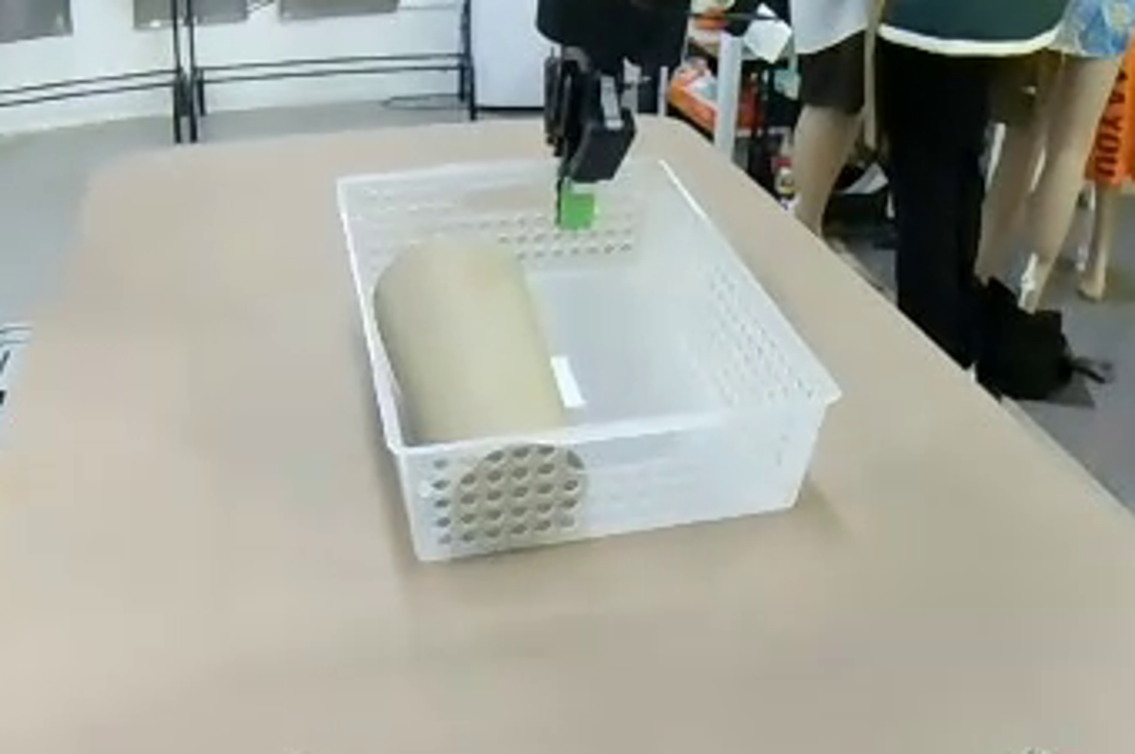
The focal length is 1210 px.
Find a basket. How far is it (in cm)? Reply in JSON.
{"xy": [692, 318], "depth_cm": 72.9}
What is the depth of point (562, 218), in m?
0.735
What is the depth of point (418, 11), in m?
3.910
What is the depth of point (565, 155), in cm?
70.2
